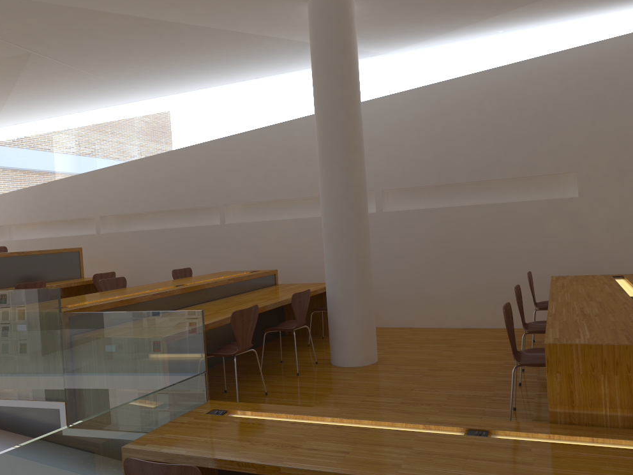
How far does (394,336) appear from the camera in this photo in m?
6.22

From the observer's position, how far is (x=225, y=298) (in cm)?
557

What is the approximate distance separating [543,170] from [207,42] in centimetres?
387

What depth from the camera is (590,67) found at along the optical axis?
5836 millimetres

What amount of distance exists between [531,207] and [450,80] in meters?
1.68

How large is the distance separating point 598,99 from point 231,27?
3819mm

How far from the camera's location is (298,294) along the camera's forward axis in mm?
4864

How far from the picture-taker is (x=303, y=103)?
7235 mm

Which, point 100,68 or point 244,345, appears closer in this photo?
point 244,345

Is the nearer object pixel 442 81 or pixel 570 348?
pixel 570 348

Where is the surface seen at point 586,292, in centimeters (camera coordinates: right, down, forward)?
(205, 41, 431)

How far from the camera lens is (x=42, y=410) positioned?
4.15 m

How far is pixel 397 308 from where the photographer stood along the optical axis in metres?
6.73

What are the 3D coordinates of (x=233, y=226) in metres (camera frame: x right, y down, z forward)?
(-1.12, -0.14, 7.57)

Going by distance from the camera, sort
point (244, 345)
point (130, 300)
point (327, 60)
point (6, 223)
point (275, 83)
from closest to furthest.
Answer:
point (244, 345), point (130, 300), point (327, 60), point (275, 83), point (6, 223)

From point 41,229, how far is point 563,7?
320 inches

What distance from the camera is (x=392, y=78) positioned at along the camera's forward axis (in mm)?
6771

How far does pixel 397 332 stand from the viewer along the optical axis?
639cm

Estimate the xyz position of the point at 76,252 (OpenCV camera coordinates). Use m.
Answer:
(-3.22, 0.20, 7.55)

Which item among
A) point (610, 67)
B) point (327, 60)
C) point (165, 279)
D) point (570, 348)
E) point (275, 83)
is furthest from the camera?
point (165, 279)

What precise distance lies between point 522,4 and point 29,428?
5570 millimetres

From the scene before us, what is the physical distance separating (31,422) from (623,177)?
5.80 meters

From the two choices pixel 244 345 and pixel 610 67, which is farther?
pixel 610 67
